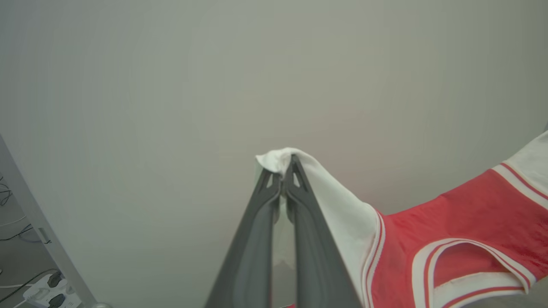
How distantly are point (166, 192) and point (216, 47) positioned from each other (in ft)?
0.885

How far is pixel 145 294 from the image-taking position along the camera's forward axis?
1.447 ft

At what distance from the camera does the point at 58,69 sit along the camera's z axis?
303mm

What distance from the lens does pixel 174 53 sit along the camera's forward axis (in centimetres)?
32.6

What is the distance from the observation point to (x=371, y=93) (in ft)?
1.284

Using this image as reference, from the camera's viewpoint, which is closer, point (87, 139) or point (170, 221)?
point (87, 139)

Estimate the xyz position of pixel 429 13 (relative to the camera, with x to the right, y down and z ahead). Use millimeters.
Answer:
(288, -245, 375)

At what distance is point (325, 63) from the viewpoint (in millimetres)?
364

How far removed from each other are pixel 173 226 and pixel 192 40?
1.111 ft

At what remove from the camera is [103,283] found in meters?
0.420

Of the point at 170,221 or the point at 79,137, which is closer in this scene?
the point at 79,137

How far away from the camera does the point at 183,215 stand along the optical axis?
1.301ft

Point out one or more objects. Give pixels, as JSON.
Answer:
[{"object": "garment", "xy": [471, 213]}]

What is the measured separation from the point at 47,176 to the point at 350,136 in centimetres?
55.1

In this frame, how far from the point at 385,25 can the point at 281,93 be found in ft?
0.735

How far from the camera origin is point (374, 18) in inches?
14.22

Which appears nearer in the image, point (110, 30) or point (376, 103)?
point (110, 30)

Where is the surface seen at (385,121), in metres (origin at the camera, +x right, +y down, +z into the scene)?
(0.220, -0.048, 0.412)
